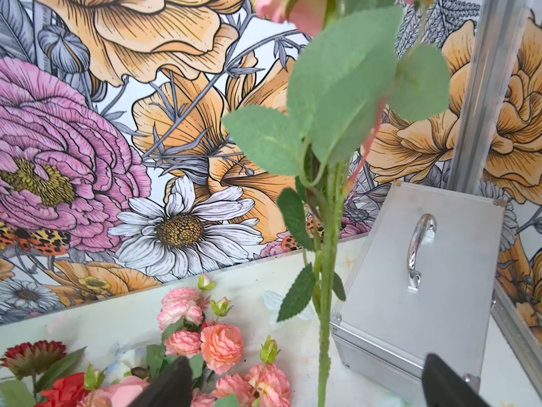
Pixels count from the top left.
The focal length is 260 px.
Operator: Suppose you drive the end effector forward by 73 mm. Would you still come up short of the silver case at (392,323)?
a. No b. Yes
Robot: b.
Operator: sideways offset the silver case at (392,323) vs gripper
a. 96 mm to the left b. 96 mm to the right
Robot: b.
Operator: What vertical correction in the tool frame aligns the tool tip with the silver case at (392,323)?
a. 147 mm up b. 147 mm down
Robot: b.
